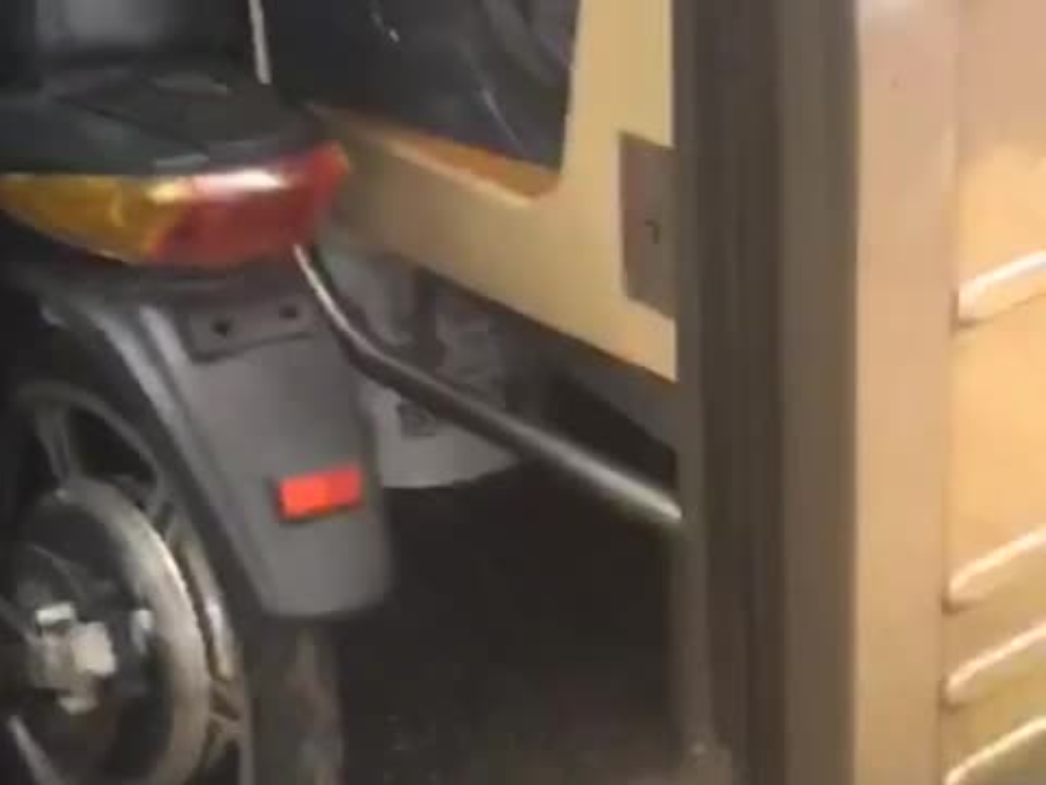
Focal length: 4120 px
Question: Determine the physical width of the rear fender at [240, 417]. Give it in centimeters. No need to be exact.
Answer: around 15 cm

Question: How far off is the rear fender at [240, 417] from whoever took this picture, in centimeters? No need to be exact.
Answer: around 296 cm

